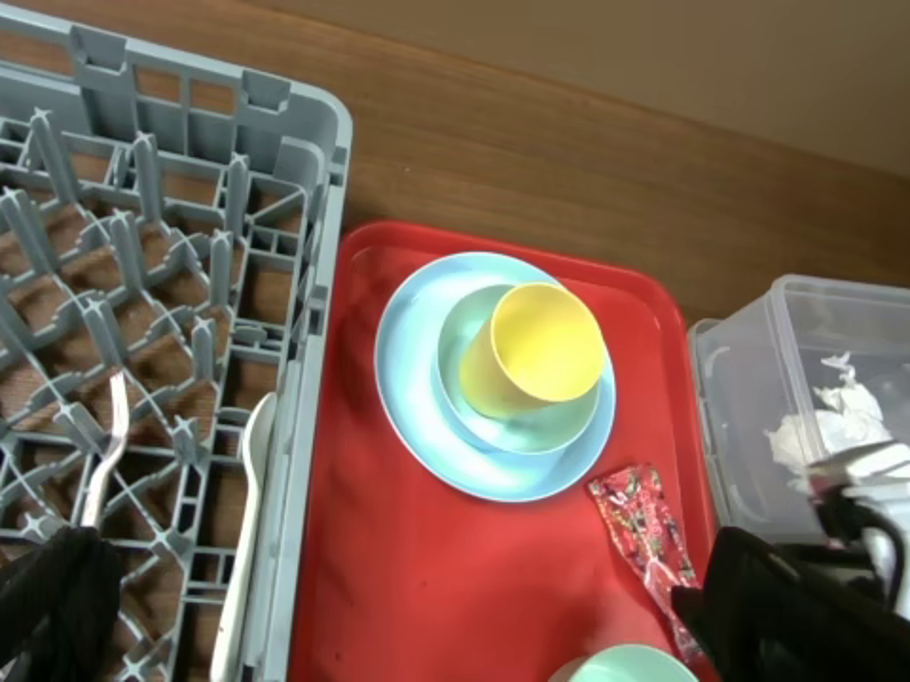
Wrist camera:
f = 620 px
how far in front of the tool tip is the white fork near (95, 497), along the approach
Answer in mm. In the gripper's forward direction, the gap from the tips to the white fork near (95, 497) measures 192 millimetres.
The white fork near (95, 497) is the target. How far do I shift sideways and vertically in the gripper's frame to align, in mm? To center the white fork near (95, 497) on the tool axis, the gripper moves 173 millimetres to the left and 151 millimetres down.
